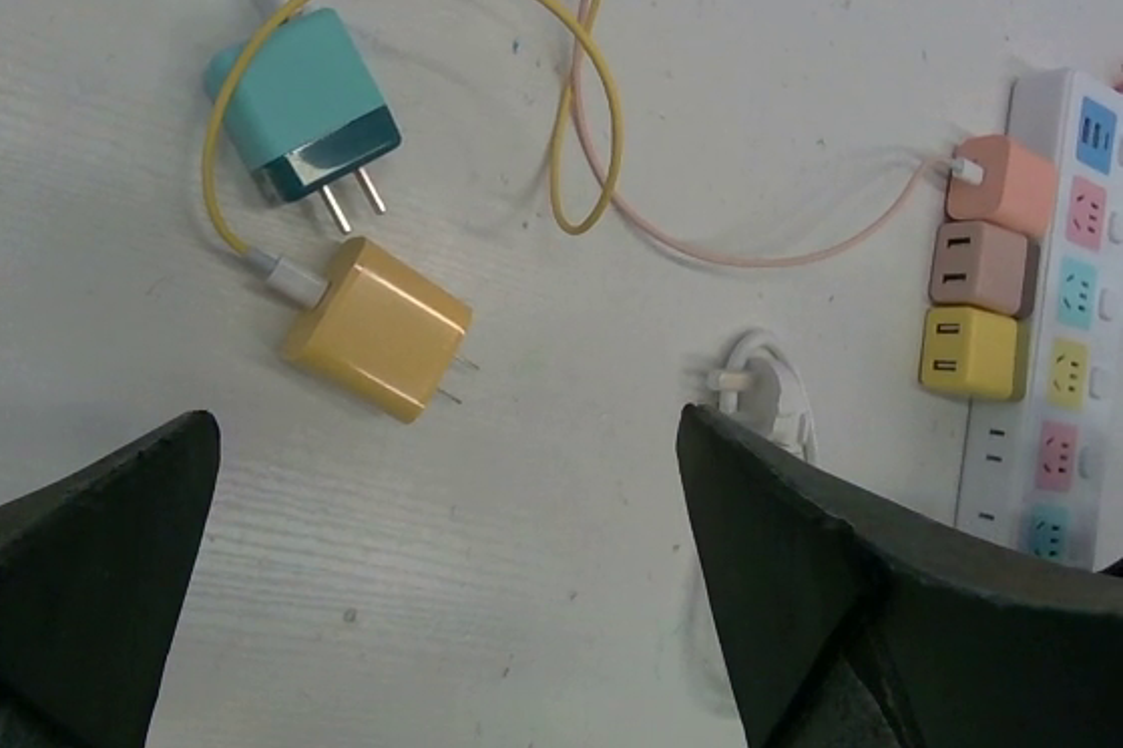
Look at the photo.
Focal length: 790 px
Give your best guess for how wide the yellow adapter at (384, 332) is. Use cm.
4.2 cm
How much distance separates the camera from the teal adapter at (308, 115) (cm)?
21.9 cm from the camera.
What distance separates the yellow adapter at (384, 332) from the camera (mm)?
Depth: 228 mm.
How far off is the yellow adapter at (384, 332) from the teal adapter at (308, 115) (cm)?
About 6.5 cm.
